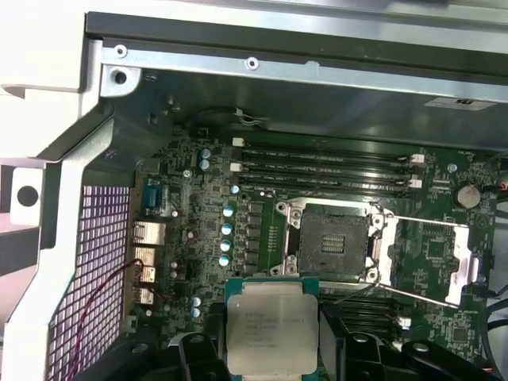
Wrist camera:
Flicking between left and right images of a stereo camera here, which would appear to jump less: the socket or the cpu?
Answer: the socket
Pulled directly away from the camera, would the socket lead the way ahead of the cpu?
Answer: yes
